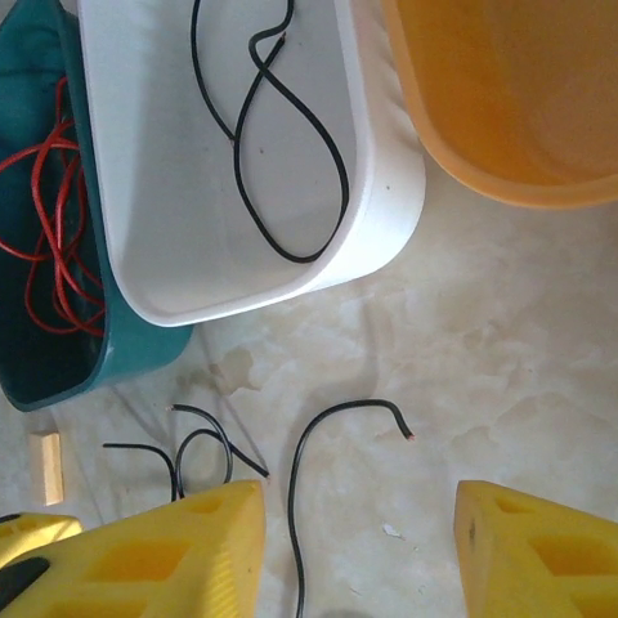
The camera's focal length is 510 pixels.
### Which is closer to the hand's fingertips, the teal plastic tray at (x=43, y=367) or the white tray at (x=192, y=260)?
white tray

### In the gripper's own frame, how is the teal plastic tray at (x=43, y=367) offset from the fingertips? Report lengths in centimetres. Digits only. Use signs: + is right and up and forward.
-22.4, -11.8, +23.9

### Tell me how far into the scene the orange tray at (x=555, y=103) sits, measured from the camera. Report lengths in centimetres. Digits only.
18.6

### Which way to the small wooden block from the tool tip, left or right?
left

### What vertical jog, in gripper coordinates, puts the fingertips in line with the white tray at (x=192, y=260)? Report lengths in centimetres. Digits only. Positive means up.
-2.3

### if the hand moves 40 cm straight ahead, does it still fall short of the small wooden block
no

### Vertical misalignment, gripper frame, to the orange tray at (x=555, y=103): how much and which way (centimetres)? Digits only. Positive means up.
+6.2

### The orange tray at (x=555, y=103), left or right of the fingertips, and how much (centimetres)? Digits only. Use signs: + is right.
+7.3

